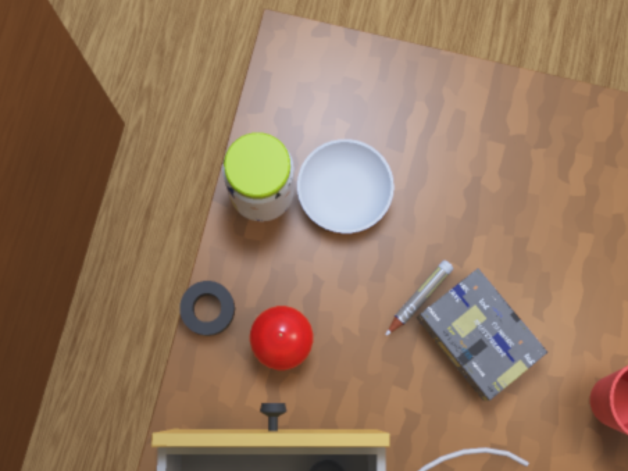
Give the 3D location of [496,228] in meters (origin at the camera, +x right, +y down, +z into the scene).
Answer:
(0.210, -0.008, 0.979)

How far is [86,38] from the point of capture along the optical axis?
175.8cm

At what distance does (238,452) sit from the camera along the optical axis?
2.648 feet

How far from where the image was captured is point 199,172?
67.16 inches

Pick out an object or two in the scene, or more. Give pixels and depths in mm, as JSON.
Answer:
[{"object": "bowl", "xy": [345, 185], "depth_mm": 982}]

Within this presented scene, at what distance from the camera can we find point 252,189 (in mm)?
866

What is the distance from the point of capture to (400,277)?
0.97 metres

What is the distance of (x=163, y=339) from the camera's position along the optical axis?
5.380ft

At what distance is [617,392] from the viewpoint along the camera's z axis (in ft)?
3.09

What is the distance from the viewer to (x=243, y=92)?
3.301 feet
